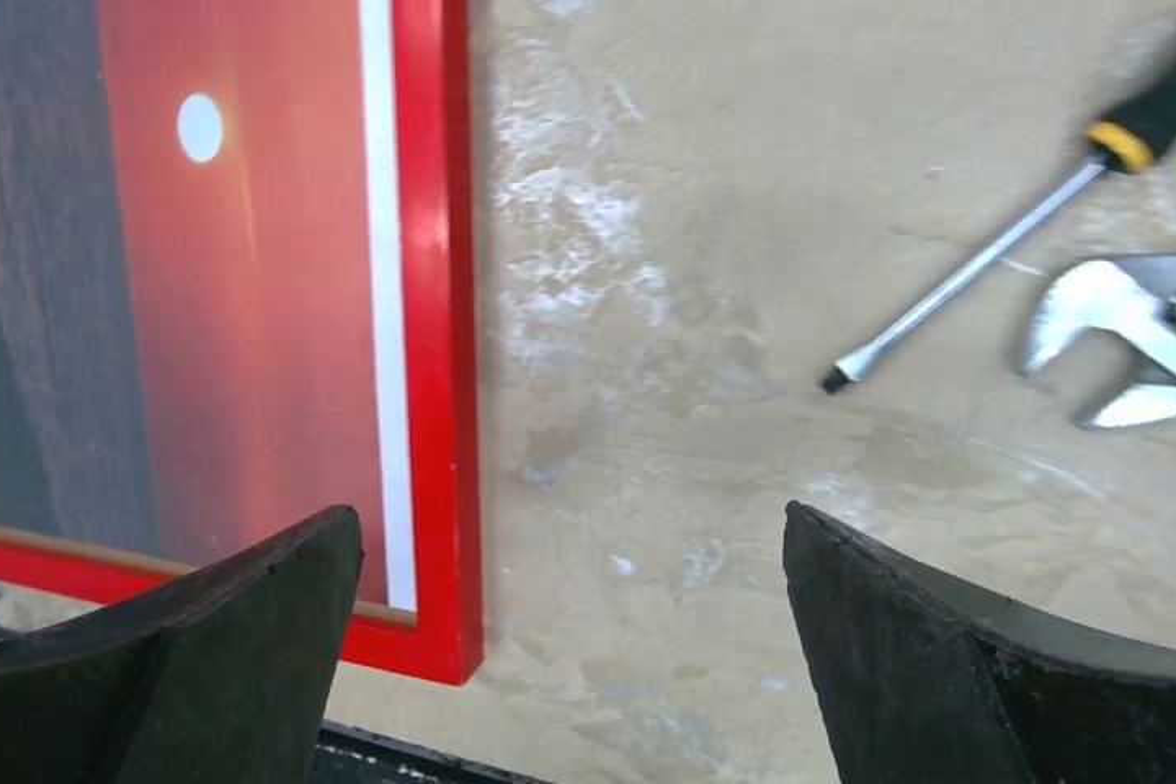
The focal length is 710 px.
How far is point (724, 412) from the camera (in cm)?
24.9
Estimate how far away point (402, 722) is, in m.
0.33
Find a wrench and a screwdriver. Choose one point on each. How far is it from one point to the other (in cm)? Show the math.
Wrench: at (1155, 335), depth: about 19.3 cm
Screwdriver: at (1016, 229), depth: about 20.6 cm
Difference in the image plane: about 4.4 cm
Depth difference = 20.6 - 19.3 = 1.3 cm
Total distance = sqrt(difference in the image plane^2 + depth difference^2) = sqrt(4.4^2 + 1.3^2) = 4.6 cm
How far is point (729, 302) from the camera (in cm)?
24.1
